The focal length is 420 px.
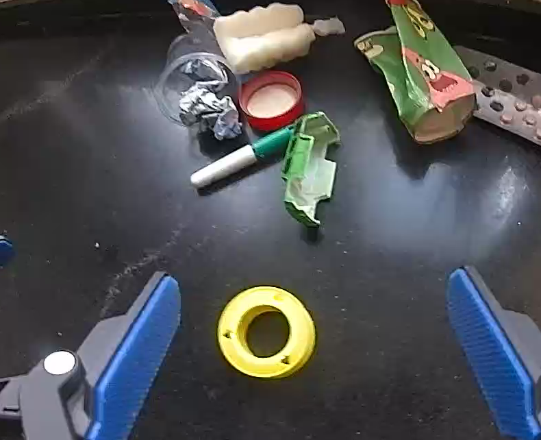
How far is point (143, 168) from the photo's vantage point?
0.343 metres

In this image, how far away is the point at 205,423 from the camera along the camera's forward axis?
24.4cm

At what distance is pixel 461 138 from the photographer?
289 millimetres

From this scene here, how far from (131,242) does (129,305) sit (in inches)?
1.99

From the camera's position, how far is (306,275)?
273 mm

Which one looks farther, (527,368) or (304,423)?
(304,423)

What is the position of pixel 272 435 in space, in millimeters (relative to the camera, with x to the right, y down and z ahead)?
(-2, 132, 233)

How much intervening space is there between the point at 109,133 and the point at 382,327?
0.293 meters

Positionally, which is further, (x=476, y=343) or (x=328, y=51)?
(x=328, y=51)

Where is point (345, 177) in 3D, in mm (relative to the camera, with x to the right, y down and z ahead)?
(54, -30, 297)

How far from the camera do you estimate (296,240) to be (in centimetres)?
28.5

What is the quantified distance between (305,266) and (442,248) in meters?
0.091

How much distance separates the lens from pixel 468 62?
30.0 centimetres

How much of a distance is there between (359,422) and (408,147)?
0.639 ft

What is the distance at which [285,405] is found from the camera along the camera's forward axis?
0.240 metres

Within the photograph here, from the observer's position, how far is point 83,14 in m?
0.486

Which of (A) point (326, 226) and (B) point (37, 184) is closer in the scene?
(A) point (326, 226)
